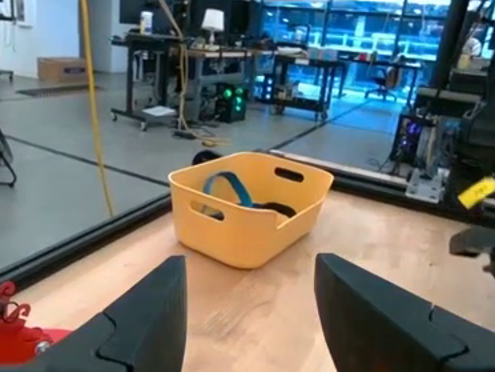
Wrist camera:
left/right shift for the workstation at (274, 275):
0.059 metres right.
Wrist image vertical direction from the gripper's centerline for the workstation at (274, 275):
Down.
forward distance from the jaw tips along the gripper's axis to the workstation at (274, 275):
0.307 metres.
